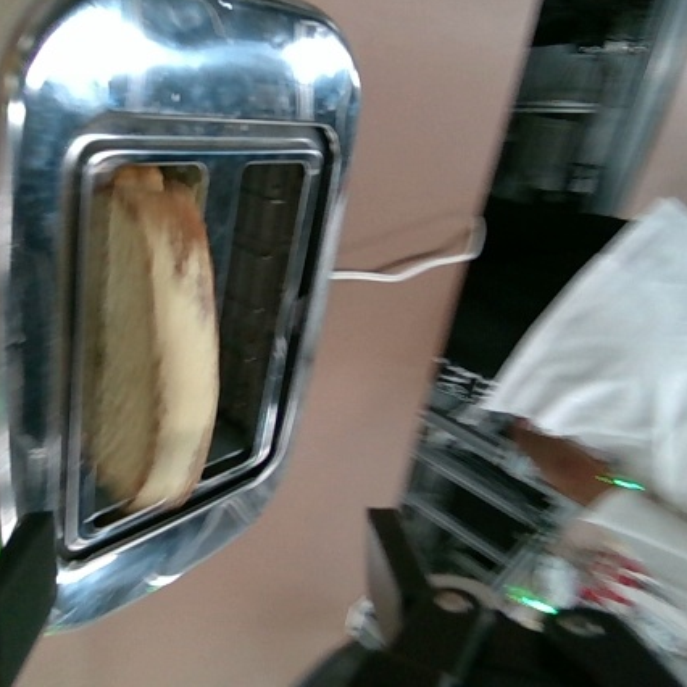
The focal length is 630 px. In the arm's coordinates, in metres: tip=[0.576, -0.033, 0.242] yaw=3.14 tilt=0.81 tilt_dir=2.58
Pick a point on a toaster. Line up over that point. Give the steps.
Toaster: at (0, 81)
Going straight down, the gripper lands at: (137, 458)
Gap right in the picture: about -0.006 m
Gap up in the picture: about 0.106 m
Picture right, in the arm's axes = (cos(yaw), sin(yaw)) = (cos(3.14), sin(3.14)) = (-1.000, 0.002)
Picture up, in the arm's axes = (-sin(yaw), cos(yaw)) = (-0.002, -1.000)
Move = gap right * picture right + gap up * picture up = -0.006 * (-1.000, 0.002) + 0.106 * (-0.002, -1.000) = (0.006, -0.106) m
Goal = tip + move = (0.576, -0.033) + (0.006, -0.106) = (0.582, -0.139) m
Length of the move = sqrt(0.006^2 + (-0.106)^2) = 0.106 m
Lined up before the move (within 0.02 m)? 0.106 >= 0.02, so no
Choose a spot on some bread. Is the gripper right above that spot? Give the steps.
Bread: at (155, 392)
Going straight down, the gripper lands at: (137, 458)
Gap right in the picture: about 0.006 m
Gap up in the picture: about 0.024 m
Picture right, in the arm's axes = (cos(yaw), sin(yaw)) = (cos(3.14), sin(3.14)) = (-1.000, 0.002)
Picture up, in the arm's axes = (-sin(yaw), cos(yaw)) = (-0.002, -1.000)
Move = gap right * picture right + gap up * picture up = 0.006 * (-1.000, 0.002) + 0.024 * (-0.002, -1.000) = (-0.006, -0.024) m
Goal = tip + move = (0.576, -0.033) + (-0.006, -0.024) = (0.570, -0.057) m
Length of the move = sqrt((-0.006)^2 + (-0.024)^2) = 0.025 m
Lined up (within 0.02 m)? 0.025 >= 0.02, so no
